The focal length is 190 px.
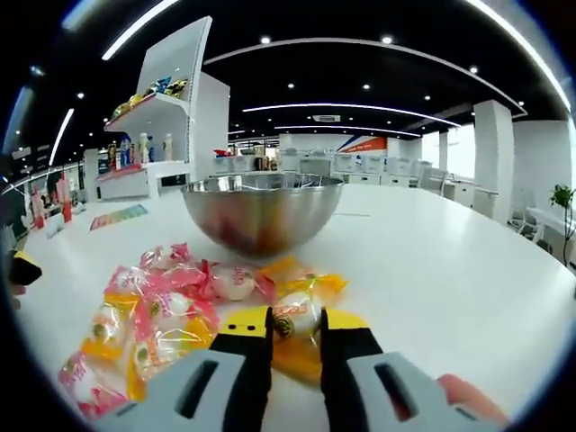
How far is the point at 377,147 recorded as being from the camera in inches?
220.69

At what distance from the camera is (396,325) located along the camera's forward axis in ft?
0.368

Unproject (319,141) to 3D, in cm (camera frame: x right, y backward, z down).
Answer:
(75.7, -597.8, -252.2)

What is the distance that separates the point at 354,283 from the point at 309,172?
2.160m

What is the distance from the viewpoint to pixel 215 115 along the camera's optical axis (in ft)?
9.015

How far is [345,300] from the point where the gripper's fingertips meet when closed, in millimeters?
41

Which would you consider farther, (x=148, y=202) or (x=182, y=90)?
(x=182, y=90)

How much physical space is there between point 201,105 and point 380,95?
4.031 m

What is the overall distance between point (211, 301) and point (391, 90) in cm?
487.5

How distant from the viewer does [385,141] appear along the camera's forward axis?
548.5 cm

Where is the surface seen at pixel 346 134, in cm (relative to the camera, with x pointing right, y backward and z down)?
(167.5, -572.8, -274.0)

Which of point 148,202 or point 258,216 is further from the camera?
point 148,202

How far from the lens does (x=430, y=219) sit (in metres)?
0.363

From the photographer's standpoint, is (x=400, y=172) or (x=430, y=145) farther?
(x=430, y=145)

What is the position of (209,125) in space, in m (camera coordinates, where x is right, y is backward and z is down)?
(-1.430, -2.620, -1.504)

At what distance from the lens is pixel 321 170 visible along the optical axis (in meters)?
2.212

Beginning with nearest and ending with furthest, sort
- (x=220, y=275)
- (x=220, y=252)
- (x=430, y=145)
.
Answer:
(x=220, y=275) → (x=220, y=252) → (x=430, y=145)

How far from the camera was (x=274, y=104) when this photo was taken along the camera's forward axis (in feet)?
15.188

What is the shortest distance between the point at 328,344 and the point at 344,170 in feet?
7.572

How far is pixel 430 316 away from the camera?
112 millimetres

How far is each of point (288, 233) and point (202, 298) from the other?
9.3 centimetres

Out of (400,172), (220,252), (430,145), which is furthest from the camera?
(430,145)

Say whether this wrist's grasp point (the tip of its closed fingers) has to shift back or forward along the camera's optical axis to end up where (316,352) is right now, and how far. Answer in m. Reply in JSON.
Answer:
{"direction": "back", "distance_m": 0.037}

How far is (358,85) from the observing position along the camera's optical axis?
335.7 cm

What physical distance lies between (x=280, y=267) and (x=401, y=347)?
0.129m

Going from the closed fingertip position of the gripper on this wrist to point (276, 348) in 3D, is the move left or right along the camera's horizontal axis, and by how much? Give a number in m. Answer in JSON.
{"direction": "left", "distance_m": 0.023}

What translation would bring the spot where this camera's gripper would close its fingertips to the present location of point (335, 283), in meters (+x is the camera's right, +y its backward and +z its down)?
(0.021, -0.021, -0.001)
